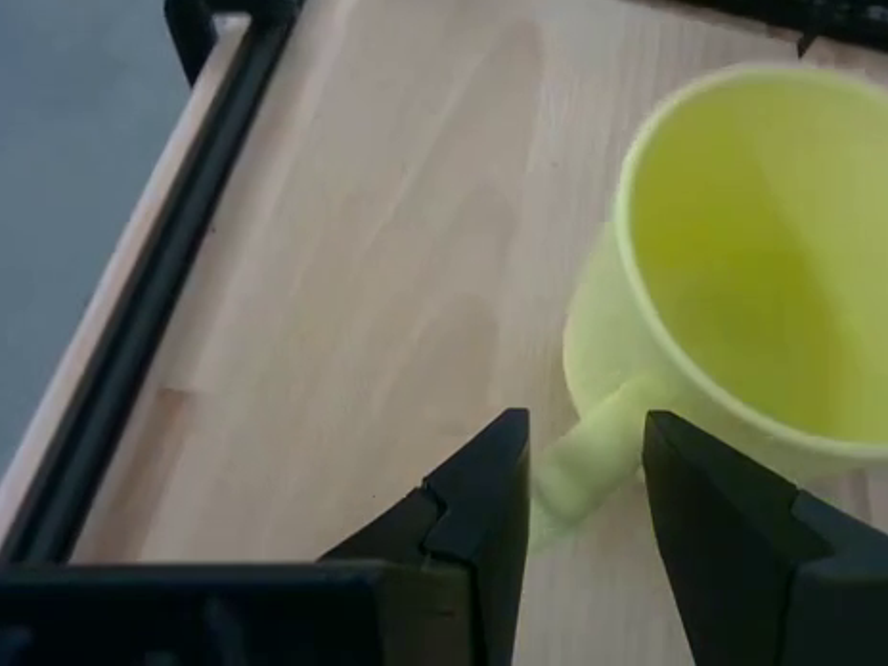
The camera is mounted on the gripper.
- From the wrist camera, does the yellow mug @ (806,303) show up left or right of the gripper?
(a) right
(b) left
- (a) right
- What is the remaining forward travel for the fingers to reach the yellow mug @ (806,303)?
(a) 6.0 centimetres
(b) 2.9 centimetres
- (a) 6.0 centimetres
